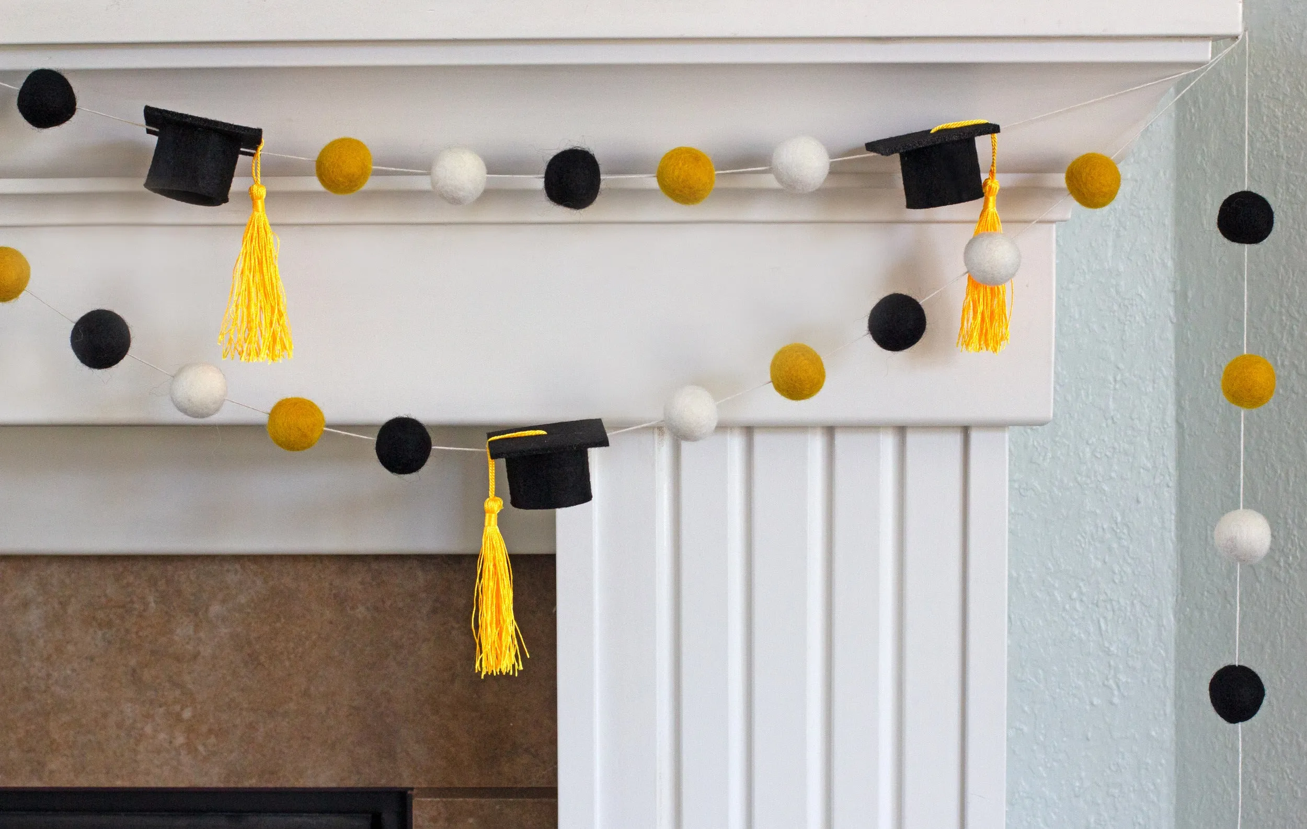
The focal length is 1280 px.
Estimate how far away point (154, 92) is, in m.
0.547
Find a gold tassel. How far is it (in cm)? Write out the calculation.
Position in the image: (495, 592)
Endpoints: (495, 673), (498, 435)
Apparent size = √((498 − 495)² + (673 − 435)²) = 238 px
Physical size ≈ 10.8 cm
Depth = focal length × physical size ÷ apparent size = 1280 × 10.8 ÷ 238 = 58.1 cm
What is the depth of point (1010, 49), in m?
0.521
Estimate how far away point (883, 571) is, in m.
0.619
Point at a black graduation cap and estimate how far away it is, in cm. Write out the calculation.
Position in the image: (937, 163)
Endpoints: (868, 152), (979, 163)
Apparent size = √((979 − 868)² + (163 − 152)²) = 112 px
Physical size ≈ 4.8 cm
Depth = focal length × physical size ÷ apparent size = 1280 × 4.8 ÷ 112 = 54.9 cm
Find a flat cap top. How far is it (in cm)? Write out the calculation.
Position in the image: (929, 139)
Endpoints: (867, 149), (997, 127)
Apparent size = √((997 − 867)² + (149 − 127)²) = 132 px
Physical size ≈ 5.6 cm
Depth = focal length × physical size ÷ apparent size = 1280 × 5.6 ÷ 132 = 54.3 cm
